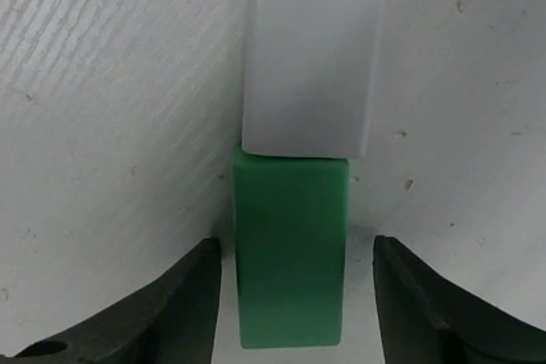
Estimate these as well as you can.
Q: Estimate how much forward motion is left before the fingertips draw even with the white block at (x=313, y=18). Give it in cm. Answer in a sentence.
A: The forward offset of the white block at (x=313, y=18) from the gripper's fingertips along the approach axis is 2.5 cm.
Q: How far do I need to slide sideways to line up with the green block at (x=291, y=250)? Give it in cm. Answer in a sentence.
A: Compared with the fingertips, the green block at (x=291, y=250) sits off to the side by 0.2 cm left.
Q: Give the lateral move that would center the gripper on the white block at (x=313, y=18). Give it in cm. Answer in a sentence.
A: In the left-right direction, the white block at (x=313, y=18) is displaced from the claw by 0.3 cm right.
